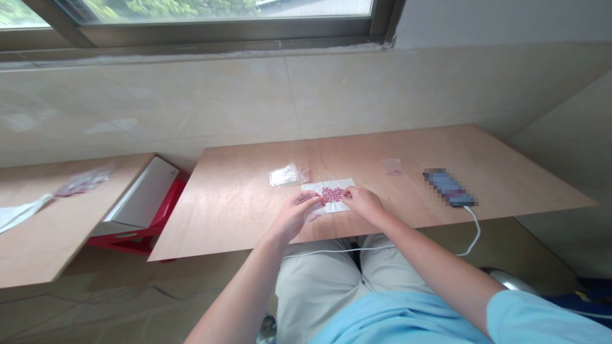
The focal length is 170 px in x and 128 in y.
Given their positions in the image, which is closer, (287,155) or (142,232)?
(287,155)

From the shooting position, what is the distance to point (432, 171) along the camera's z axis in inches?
20.03

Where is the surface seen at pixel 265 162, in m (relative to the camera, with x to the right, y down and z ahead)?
(-0.150, -0.050, 0.650)

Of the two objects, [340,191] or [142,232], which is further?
[142,232]

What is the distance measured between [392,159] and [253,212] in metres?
0.52

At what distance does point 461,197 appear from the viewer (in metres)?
0.42

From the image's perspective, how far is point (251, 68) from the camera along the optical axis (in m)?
0.48

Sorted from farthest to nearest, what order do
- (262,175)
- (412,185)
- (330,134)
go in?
(330,134)
(262,175)
(412,185)

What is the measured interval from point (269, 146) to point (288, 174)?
0.23m

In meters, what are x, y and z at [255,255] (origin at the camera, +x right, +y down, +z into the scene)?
(-0.089, 0.198, 0.317)

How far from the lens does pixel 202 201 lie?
0.56 m

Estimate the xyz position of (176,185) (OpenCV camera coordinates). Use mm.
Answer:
(-568, 78, 809)

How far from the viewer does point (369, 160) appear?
600 millimetres

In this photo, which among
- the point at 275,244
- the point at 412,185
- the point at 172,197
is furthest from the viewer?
the point at 172,197

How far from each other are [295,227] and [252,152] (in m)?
0.47

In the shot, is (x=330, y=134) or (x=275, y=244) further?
(x=330, y=134)

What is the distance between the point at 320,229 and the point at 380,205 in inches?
6.88

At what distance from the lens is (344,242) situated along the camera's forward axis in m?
0.54

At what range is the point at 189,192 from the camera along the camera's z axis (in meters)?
0.58

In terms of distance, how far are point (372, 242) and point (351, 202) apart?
0.584ft

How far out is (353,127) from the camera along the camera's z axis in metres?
0.66

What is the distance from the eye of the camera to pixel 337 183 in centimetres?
53.9

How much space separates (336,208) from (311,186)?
0.12 metres
